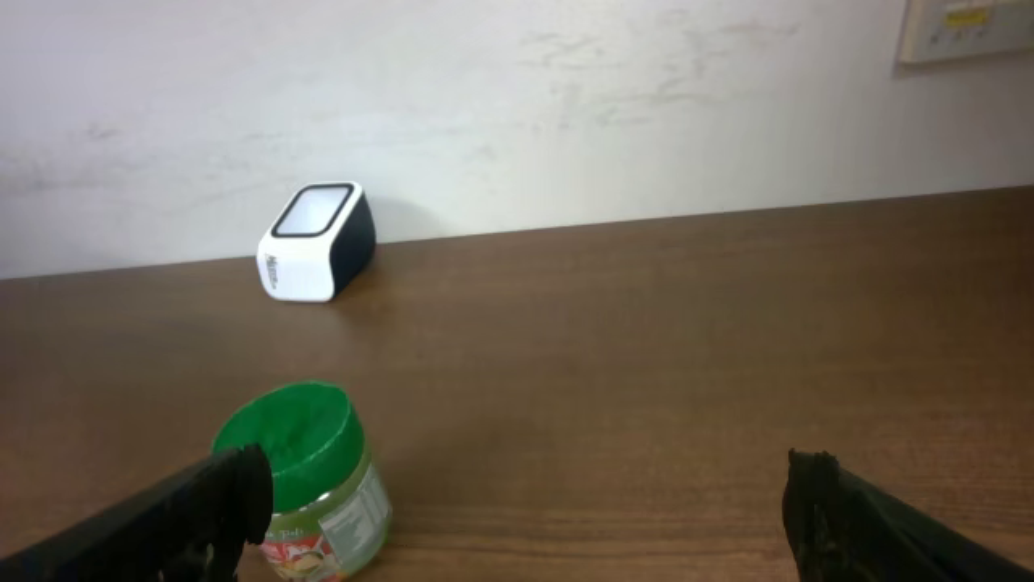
If the frame stays fixed, which way must the picture move to put the scanner near column 315, row 241 in the centre, right or left?
Answer: right
Sweeping sideways from the photo's centre, which direction gets you to the edge without ever passing the scanner near column 315, row 241, right or left?
Answer: right
If this photo were printed as a transparency, would the jar near column 307, row 476 appear on the right or left when viewed face-up?
Answer: left
